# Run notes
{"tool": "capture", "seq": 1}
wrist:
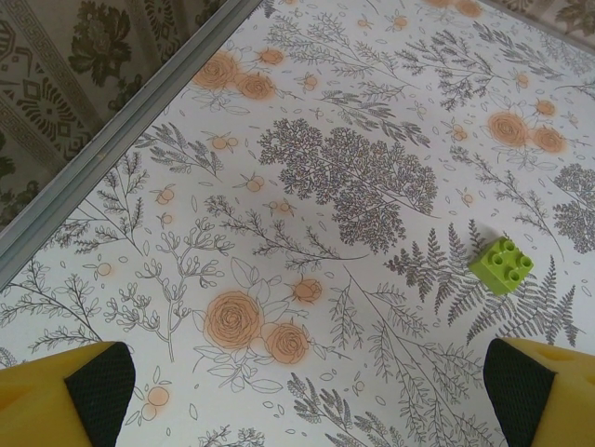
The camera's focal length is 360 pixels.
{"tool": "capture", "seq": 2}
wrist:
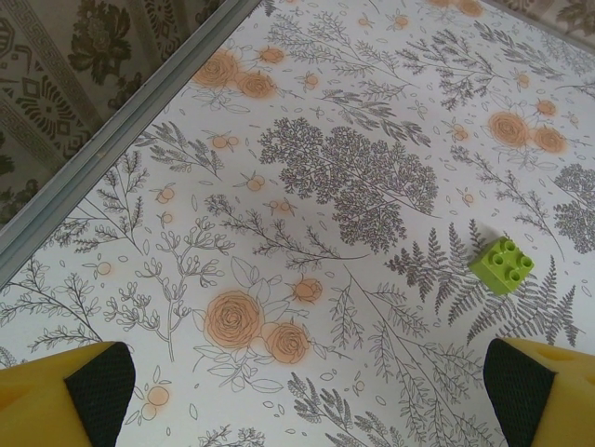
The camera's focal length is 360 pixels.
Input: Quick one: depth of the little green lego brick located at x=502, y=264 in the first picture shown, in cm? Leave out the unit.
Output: 26.5
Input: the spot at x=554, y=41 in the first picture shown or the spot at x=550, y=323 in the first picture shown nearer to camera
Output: spot at x=550, y=323 in the first picture shown
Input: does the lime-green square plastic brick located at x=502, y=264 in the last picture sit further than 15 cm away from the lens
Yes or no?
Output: Yes
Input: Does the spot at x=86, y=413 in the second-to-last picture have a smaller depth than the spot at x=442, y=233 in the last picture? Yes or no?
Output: Yes
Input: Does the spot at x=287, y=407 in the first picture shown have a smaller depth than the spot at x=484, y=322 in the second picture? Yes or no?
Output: Yes
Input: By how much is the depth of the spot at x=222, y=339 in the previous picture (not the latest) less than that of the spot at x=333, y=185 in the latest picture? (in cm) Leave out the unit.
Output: 5.2
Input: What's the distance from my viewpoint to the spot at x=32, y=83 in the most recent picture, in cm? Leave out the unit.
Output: 26.1
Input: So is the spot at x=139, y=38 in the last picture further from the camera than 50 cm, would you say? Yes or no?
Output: No
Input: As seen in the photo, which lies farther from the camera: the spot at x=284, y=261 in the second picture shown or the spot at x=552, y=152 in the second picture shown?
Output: spot at x=552, y=152 in the second picture shown
